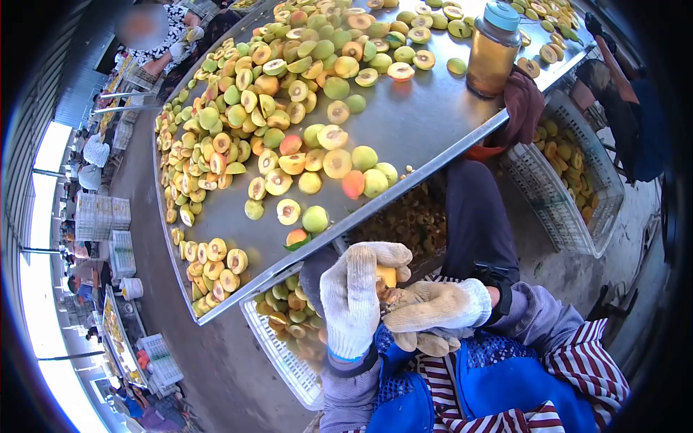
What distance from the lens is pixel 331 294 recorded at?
0.633 feet

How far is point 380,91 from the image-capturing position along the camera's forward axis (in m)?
0.480

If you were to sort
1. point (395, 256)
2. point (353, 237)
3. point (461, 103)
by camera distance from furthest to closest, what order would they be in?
point (353, 237)
point (461, 103)
point (395, 256)

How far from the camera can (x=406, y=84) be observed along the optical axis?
0.462 metres

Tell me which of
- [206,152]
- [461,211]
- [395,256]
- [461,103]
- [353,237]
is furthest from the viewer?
[353,237]

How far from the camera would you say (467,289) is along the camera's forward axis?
20.2cm

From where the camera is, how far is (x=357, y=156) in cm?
44.0

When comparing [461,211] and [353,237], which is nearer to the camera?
[461,211]

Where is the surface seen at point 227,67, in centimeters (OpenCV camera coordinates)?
(-31.1, -40.5, 44.6)

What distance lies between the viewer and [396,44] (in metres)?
0.455

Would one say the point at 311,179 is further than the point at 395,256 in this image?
Yes

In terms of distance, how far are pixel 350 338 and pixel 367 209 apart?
0.857ft

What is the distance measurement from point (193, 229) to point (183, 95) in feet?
2.310

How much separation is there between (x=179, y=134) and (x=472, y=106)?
114.9 cm

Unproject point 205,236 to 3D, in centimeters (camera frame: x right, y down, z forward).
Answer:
(-45.1, 7.3, 63.1)

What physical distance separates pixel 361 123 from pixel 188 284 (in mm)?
757

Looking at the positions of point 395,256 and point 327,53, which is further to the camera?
point 327,53

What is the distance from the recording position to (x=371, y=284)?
0.182 meters

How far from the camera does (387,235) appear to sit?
2.395ft

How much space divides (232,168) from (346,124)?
12.87 inches

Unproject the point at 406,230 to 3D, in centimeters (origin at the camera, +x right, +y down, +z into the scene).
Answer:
(21.8, 5.4, 71.5)

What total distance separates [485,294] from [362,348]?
14.6 centimetres

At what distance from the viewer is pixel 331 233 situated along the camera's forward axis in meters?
0.432
